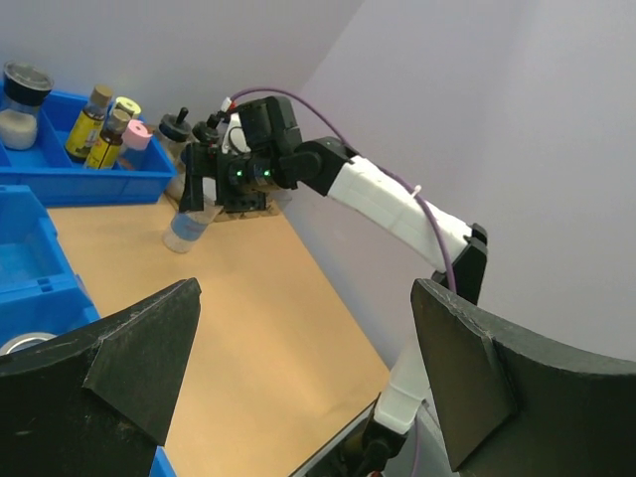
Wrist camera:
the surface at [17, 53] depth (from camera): 59.3 cm
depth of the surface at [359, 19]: 89.5 cm
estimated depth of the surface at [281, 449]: 60.3 cm
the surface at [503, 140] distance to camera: 74.2 cm
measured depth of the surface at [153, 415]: 10.9 cm
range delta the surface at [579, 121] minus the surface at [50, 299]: 23.6 cm
